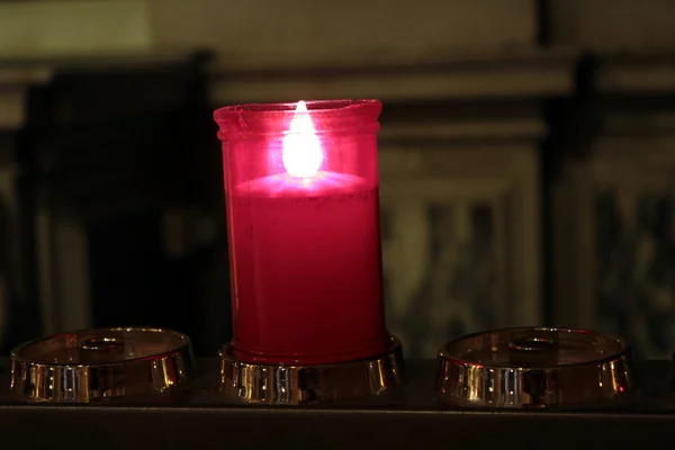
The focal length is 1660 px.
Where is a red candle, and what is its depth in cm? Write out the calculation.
Pixel: (303, 231)
Opposite edges: (298, 102), (312, 363)
Apparent size = sqrt((312 - 298)^2 + (363 - 102)^2) = 261 px
Physical size: about 9.5 cm
Distance = focal length * physical size / apparent size = 1660 * 9.5 / 261 = 60.4 cm
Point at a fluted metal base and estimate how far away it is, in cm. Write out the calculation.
Pixel: (308, 378)
Opposite edges: (221, 383), (401, 374)
Apparent size = sqrt((401 - 221)^2 + (383 - 374)^2) = 180 px
Physical size: about 6.5 cm
Distance = focal length * physical size / apparent size = 1660 * 6.5 / 180 = 59.9 cm
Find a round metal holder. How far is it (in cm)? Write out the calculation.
Pixel: (533, 368)
Opposite edges: (439, 370), (630, 366)
Apparent size = sqrt((630 - 439)^2 + (370 - 366)^2) = 191 px
Physical size: about 6.8 cm
Distance = focal length * physical size / apparent size = 1660 * 6.8 / 191 = 59.1 cm
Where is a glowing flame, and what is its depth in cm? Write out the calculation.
Pixel: (302, 145)
Opposite edges: (300, 100), (303, 177)
Apparent size = sqrt((303 - 300)^2 + (177 - 100)^2) = 77 px
Physical size: about 2.8 cm
Distance = focal length * physical size / apparent size = 1660 * 2.8 / 77 = 60.4 cm
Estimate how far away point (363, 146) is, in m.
0.61
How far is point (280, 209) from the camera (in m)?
0.60
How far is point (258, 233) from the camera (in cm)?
60.2
